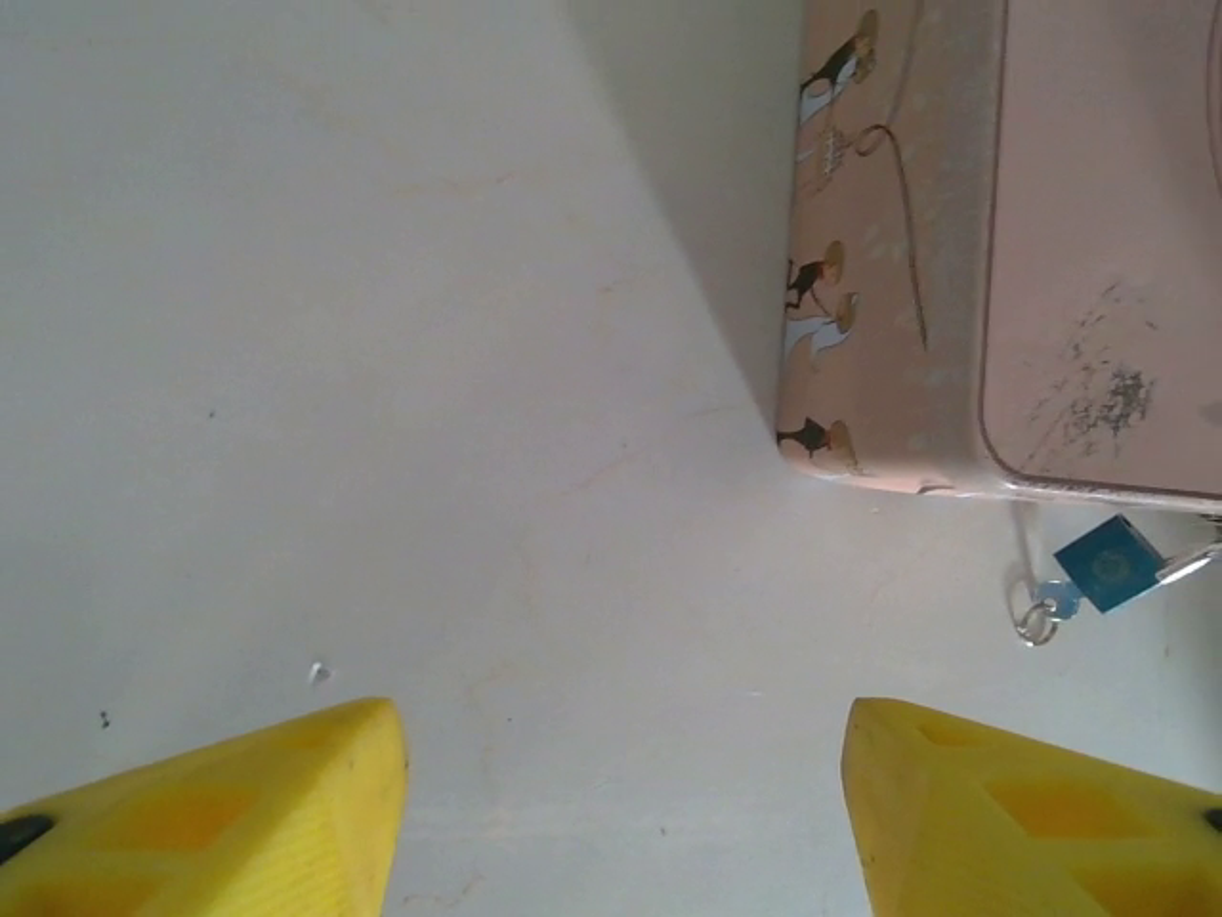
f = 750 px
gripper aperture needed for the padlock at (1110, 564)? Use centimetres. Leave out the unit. 2.6
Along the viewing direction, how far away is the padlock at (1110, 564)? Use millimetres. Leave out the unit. 245
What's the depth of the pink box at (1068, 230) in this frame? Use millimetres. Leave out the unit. 154
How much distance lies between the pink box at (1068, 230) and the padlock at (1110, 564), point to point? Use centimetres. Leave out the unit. 14.1
